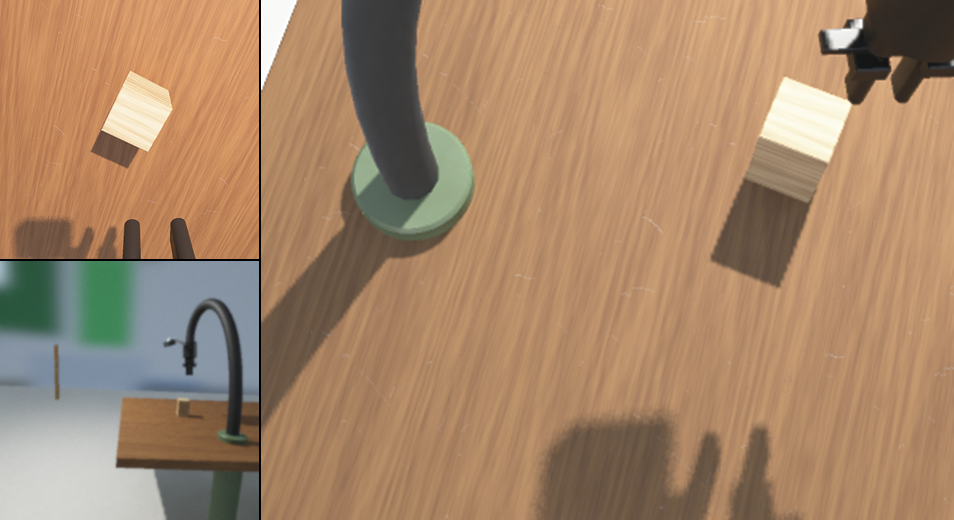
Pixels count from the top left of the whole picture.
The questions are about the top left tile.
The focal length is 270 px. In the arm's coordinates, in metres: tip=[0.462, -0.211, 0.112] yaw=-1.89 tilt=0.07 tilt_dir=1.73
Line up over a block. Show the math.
Block: at (138, 112)
Where the gripper would land: (154, 123)
Error right in the picture ≈ -0.015 m
Error up in the picture ≈ 0.040 m
Picture right, in the arm's axes = (cos(yaw), sin(yaw)) = (cos(-1.89), sin(-1.89)) = (-0.314, -0.949)
Picture up, in the arm's axes = (-sin(yaw), cos(yaw)) = (0.949, -0.314)
Move = error right × picture right + error up × picture up = -0.015 × (-0.314, -0.949) + 0.040 × (0.949, -0.314) = (0.043, 0.002) m
New position = tip + move = (0.462, -0.211) + (0.043, 0.002) = (0.505, -0.209) m
Distance to move = √(0.043² + 0.002²) = 0.043 m
Lined up to begin with (within 0.02 m)? 0.043 ≥ 0.02, so no
